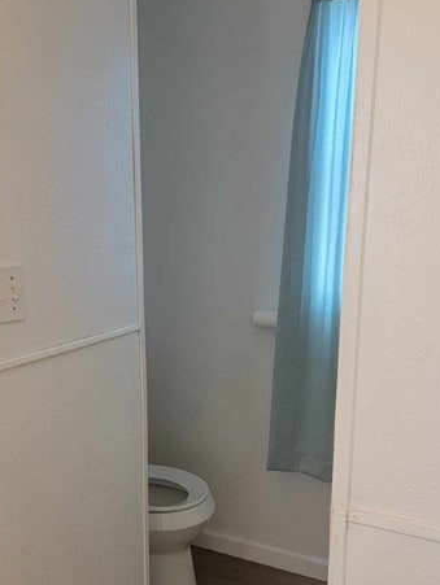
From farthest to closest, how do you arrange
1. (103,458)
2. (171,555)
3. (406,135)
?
(171,555) > (103,458) > (406,135)

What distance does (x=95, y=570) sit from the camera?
1.69 meters

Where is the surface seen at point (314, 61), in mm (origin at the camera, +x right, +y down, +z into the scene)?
(292, -715, 2274)

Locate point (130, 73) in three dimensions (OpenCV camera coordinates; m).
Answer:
(-0.22, -0.53, 1.74)

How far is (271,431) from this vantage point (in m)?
2.45

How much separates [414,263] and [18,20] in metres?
0.93

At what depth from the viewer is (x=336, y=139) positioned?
226 cm

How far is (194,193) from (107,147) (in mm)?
1003

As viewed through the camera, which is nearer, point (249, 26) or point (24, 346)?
point (24, 346)

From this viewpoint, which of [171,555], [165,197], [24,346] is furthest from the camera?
[165,197]

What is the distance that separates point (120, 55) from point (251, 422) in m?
1.45

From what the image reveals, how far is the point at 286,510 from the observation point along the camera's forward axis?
2.60m

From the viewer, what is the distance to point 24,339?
1.43 metres

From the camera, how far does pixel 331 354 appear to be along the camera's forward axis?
231 centimetres

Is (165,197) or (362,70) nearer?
(362,70)

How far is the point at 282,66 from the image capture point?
96.6 inches

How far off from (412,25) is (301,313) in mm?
1455

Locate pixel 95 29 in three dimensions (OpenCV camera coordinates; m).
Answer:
(-0.28, -0.59, 1.62)

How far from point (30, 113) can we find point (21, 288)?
358 millimetres

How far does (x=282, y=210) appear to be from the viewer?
98.5 inches

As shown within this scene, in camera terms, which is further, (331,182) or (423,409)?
(331,182)

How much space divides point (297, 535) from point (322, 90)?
1590 millimetres

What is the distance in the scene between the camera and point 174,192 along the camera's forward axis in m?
2.69
